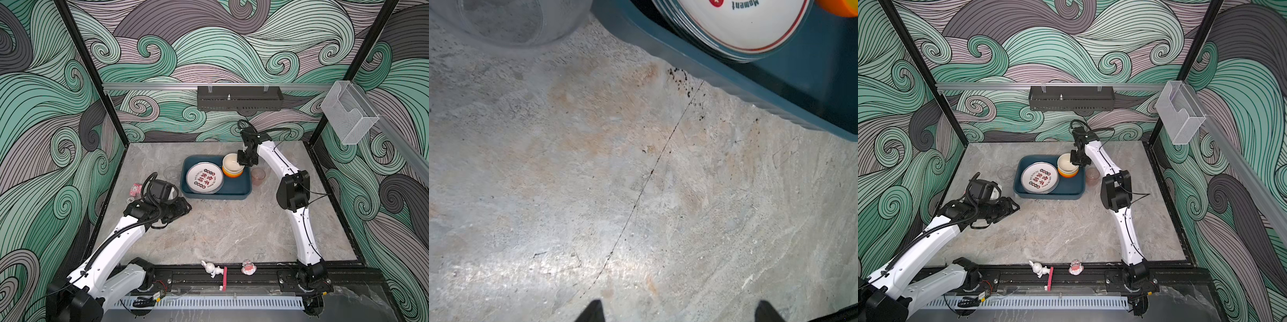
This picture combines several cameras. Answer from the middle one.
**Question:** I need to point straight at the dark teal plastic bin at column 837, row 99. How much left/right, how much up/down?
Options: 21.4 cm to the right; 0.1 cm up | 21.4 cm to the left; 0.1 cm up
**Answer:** 21.4 cm to the right; 0.1 cm up

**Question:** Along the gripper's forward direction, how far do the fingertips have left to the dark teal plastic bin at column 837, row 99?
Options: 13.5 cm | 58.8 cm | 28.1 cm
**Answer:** 28.1 cm

